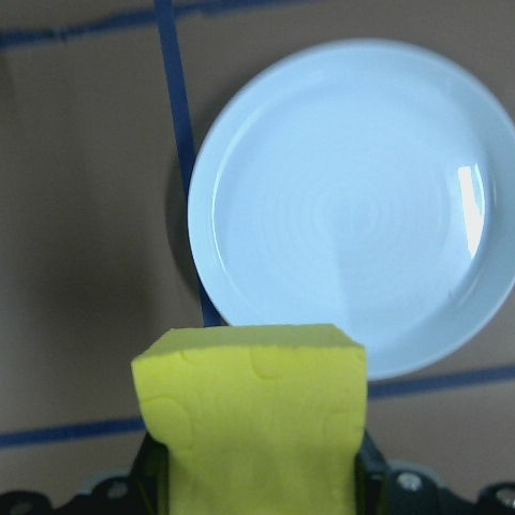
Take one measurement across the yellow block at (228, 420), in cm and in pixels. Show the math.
Real size ≈ 6.0 cm
Endpoints: (143, 420), (365, 420)
Size in the image = 365 - 143 = 222 px
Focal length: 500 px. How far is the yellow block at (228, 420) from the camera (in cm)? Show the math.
Distance from the camera = focal length · real size / size in the image = 500 · 6.0 / 222 = 13.5 cm
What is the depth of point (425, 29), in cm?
27.7
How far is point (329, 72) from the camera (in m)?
0.272
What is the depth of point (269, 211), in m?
0.287
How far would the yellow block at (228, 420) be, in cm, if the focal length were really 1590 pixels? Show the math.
Distance from the camera = focal length · real size / size in the image = 1590 · 6.0 / 222 = 43.0 cm
